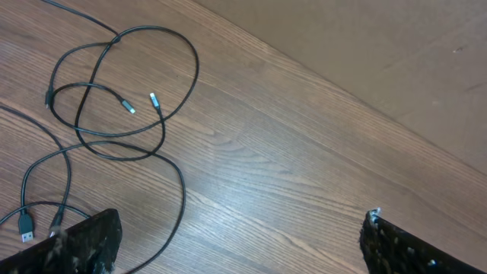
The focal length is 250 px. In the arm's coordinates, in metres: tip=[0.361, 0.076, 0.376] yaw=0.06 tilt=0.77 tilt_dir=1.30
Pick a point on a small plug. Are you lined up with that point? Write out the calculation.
Small plug: pixel (26, 223)
Going straight down, the gripper lands at: (180, 208)
Gap right in the picture ≈ -0.229 m
Gap up in the picture ≈ -0.023 m
Picture right, in the arm's axes = (cos(yaw), sin(yaw)) = (cos(0.06), sin(0.06)) = (0.998, 0.060)
Picture up, in the arm's axes = (-sin(yaw), cos(yaw)) = (-0.060, 0.998)
Move = gap right × picture right + gap up × picture up = -0.229 × (0.998, 0.060) + (-0.023) × (-0.060, 0.998) = (-0.227, -0.037) m
Goal = tip + move = (0.361, 0.076) + (-0.227, -0.037) = (0.134, 0.039) m
Distance to move = √((-0.227)² + (-0.037)²) = 0.230 m
Lined up (within 0.02 m)? 0.230 ≥ 0.02, so no
